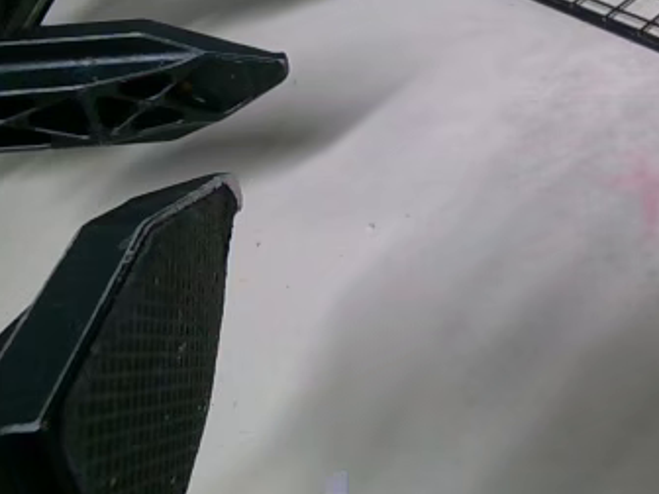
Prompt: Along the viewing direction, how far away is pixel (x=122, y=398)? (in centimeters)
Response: 7.2

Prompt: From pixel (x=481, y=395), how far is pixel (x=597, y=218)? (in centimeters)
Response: 4.9

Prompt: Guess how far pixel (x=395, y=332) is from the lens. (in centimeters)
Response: 16.7

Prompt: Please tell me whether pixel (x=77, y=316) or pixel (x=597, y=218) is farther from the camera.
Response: pixel (x=597, y=218)

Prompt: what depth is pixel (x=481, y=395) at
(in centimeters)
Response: 15.1

